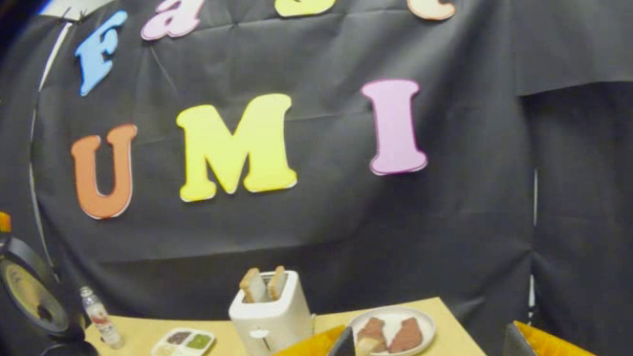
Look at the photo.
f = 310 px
Find the distance between the spot at pixel (621,287) and the camera. (in centimeters) Answer in JSON.
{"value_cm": 43.2}
i need the depth for the spot at pixel (371,220)
(in centimeters) Answer in JSON.
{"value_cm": 87.3}
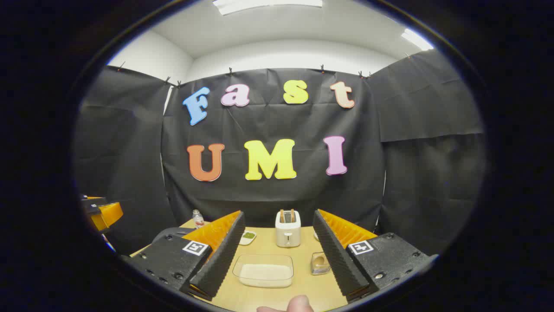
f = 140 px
Find the distance between the spot at pixel (310,253) and the camera. (in centimeters) Answer in JSON.
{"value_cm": 51.6}
i need the depth for the toaster @ (288,228)
(in centimeters) Answer in JSON.
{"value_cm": 57.4}
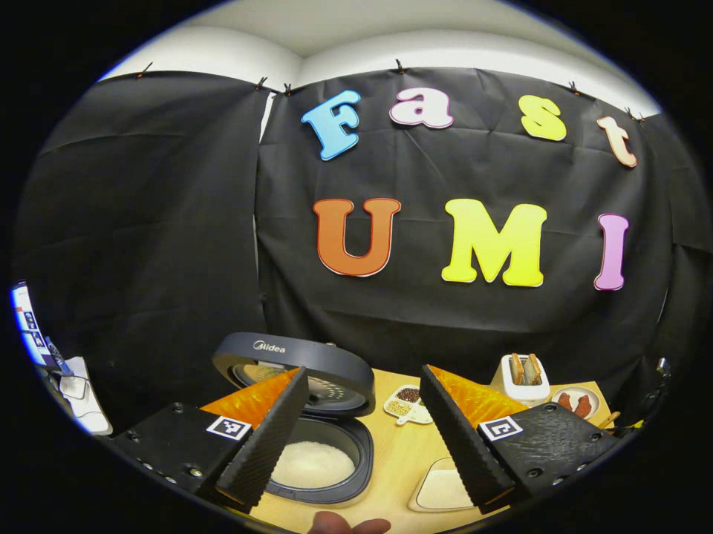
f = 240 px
Find the distance between the spot at pixel (344,200) and the camera. (in centimeters) Answer in JSON.
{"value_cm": 77.4}
i need the depth for the spot at pixel (343,170)
(in centimeters) Answer in JSON.
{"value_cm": 76.6}
